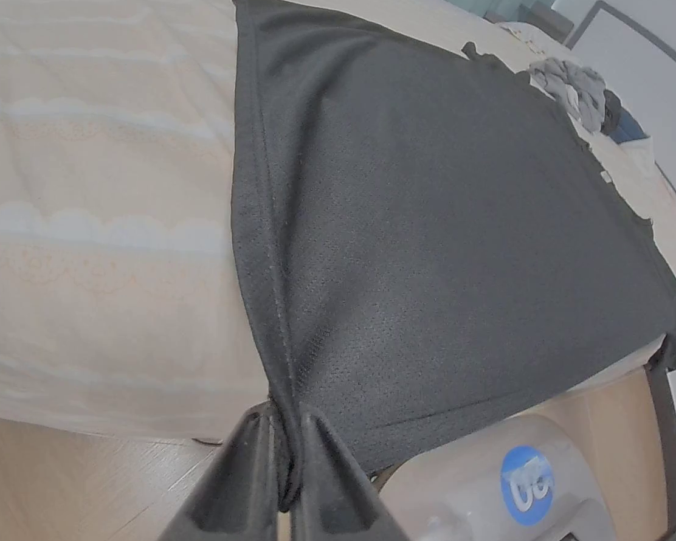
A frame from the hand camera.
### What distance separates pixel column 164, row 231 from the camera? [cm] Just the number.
11.8

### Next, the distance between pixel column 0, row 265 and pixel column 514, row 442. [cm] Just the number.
47.5

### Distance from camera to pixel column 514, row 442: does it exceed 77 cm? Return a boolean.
false

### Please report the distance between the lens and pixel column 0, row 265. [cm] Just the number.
8.2

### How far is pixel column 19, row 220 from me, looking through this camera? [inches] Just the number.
3.5

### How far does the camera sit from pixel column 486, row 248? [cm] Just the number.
20.0

